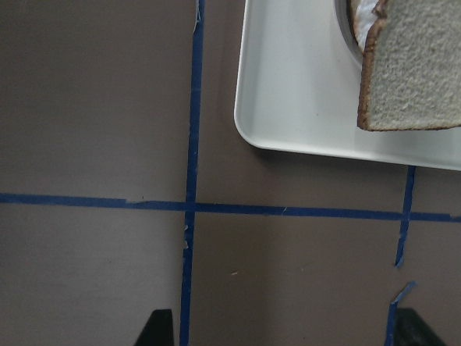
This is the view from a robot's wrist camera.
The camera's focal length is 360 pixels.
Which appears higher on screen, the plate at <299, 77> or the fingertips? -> In the image, the plate at <299, 77> appears higher than the fingertips.
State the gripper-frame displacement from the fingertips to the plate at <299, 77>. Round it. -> Travel 4cm to the right, 15cm up and 23cm forward.
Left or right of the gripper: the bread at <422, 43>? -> The bread at <422, 43>? right.
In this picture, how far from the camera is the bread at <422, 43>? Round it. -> Maybe 27cm.
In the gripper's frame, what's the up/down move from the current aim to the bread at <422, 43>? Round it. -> That's 16cm up, gripper frame.
